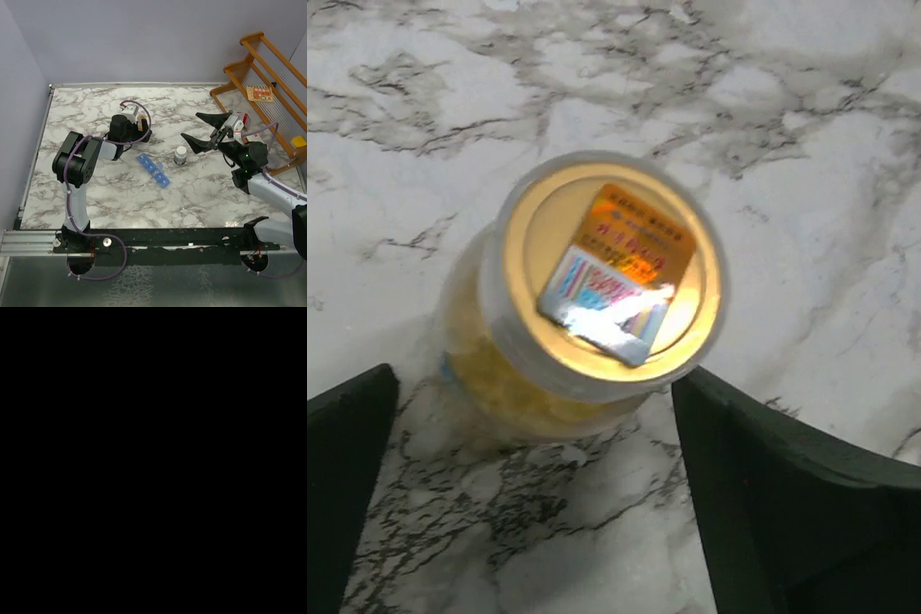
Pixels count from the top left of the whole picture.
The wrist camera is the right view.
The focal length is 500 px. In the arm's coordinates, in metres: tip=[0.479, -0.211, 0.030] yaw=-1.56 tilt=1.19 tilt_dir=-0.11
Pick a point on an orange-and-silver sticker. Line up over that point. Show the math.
Orange-and-silver sticker: pixel (610, 274)
Spot straight below the gripper: (533, 375)
Offset right in the image ≈ -0.008 m (as if seen from straight overhead; perspective puts the point's pixel right of the landing spot)
Offset up in the image ≈ 0.001 m
Image right, in the arm's axes = (cos(yaw), sin(yaw)) = (cos(-1.56), sin(-1.56)) = (0.011, -1.000)
Image up, in the arm's axes = (-sin(yaw), cos(yaw)) = (1.000, 0.011)
Move = offset right × image right + offset up × image up = -0.008 × (0.011, -1.000) + 0.001 × (1.000, 0.011) = (0.001, 0.008) m
Goal = tip + move = (0.479, -0.211) + (0.001, 0.008) = (0.480, -0.203) m
Length of the move = √(0.001² + 0.008²) = 0.008 m
Lined up already (within 0.02 m)? 0.008 < 0.02, so yes
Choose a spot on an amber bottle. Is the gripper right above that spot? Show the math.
Amber bottle: pixel (578, 321)
Spot straight below the gripper: (533, 375)
Offset right in the image ≈ -0.013 m (as if seen from straight overhead; perspective puts the point's pixel right of the landing spot)
Offset up in the image ≈ -0.007 m (as if seen from straight overhead; perspective puts the point's pixel above the landing spot)
Image right, in the arm's axes = (cos(yaw), sin(yaw)) = (cos(-1.56), sin(-1.56)) = (0.011, -1.000)
Image up, in the arm's axes = (-sin(yaw), cos(yaw)) = (1.000, 0.011)
Move = offset right × image right + offset up × image up = -0.013 × (0.011, -1.000) + (-0.007) × (1.000, 0.011) = (-0.007, 0.013) m
Goal = tip + move = (0.479, -0.211) + (-0.007, 0.013) = (0.472, -0.198) m
Length of the move = √((-0.007)² + 0.013²) = 0.015 m
Lined up (within 0.02 m)? 0.015 < 0.02, so yes
